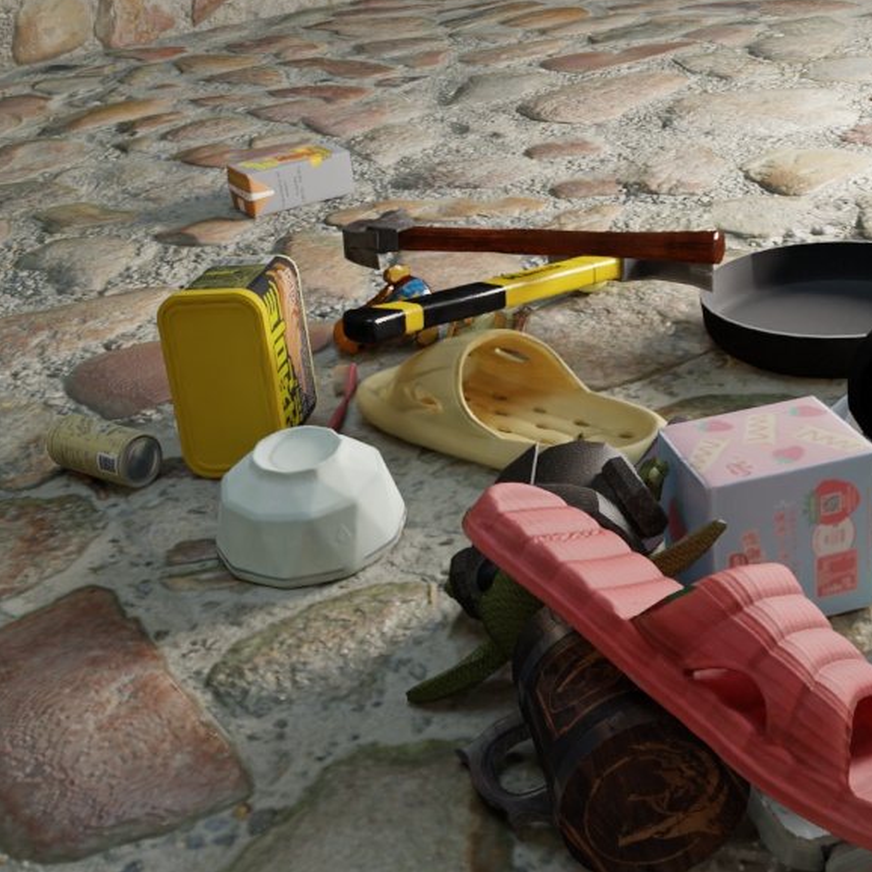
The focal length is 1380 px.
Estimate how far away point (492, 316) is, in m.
1.07
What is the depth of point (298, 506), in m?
0.81
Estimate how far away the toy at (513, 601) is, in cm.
71.6
